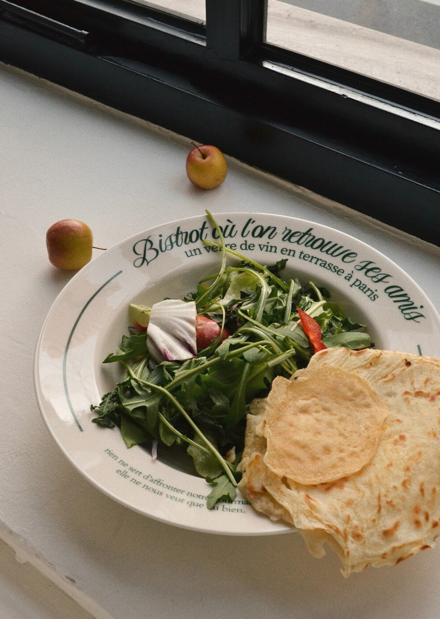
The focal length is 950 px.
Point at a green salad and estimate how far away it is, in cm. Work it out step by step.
Location: (217, 362)
Endpoints: (126, 441), (311, 283)
Size in the image = sqrt((311 - 126)^2 + (441 - 283)^2) = 243 px
True size ≈ 16.3 cm
Distance from the camera = focal length * true size / size in the image = 950 * 16.3 / 243 = 63.7 cm
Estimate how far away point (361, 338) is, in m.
0.639
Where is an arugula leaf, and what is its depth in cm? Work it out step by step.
Location: (129, 348)
Endpoints: (103, 362), (146, 337)
Size in the image = sqrt((146 - 103)^2 + (362 - 337)^2) = 50 px
True size ≈ 3.5 cm
Distance from the camera = focal length * true size / size in the image = 950 * 3.5 / 50 = 66.5 cm
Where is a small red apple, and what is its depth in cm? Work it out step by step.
Location: (69, 244)
Endpoints: (67, 219), (71, 270)
Size in the image = sqrt((71 - 67)^2 + (270 - 219)^2) = 51 px
True size ≈ 4.1 cm
Distance from the camera = focal length * true size / size in the image = 950 * 4.1 / 51 = 76.4 cm
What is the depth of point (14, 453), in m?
0.650
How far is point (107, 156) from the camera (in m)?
0.890
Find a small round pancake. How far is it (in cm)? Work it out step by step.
Location: (322, 425)
Endpoints: (265, 460), (375, 392)
Size in the image = sqrt((375 - 265)^2 + (460 - 392)^2) = 129 px
True size ≈ 7.8 cm
Distance from the camera = focal length * true size / size in the image = 950 * 7.8 / 129 = 57.4 cm
